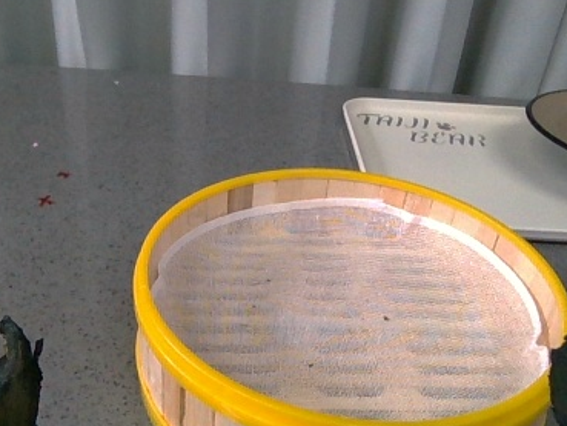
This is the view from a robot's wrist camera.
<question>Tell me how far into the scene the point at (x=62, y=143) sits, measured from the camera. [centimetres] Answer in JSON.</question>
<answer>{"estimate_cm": 57}</answer>
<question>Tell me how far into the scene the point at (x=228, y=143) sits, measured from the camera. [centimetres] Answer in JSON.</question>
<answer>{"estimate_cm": 60}</answer>
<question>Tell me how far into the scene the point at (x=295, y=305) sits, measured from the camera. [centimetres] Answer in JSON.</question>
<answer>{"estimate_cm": 35}</answer>
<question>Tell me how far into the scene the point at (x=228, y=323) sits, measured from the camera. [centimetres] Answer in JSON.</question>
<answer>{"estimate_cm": 33}</answer>
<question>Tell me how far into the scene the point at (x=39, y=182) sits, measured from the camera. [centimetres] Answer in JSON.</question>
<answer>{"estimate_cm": 50}</answer>
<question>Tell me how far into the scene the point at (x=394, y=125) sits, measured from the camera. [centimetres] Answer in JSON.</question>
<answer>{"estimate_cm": 68}</answer>
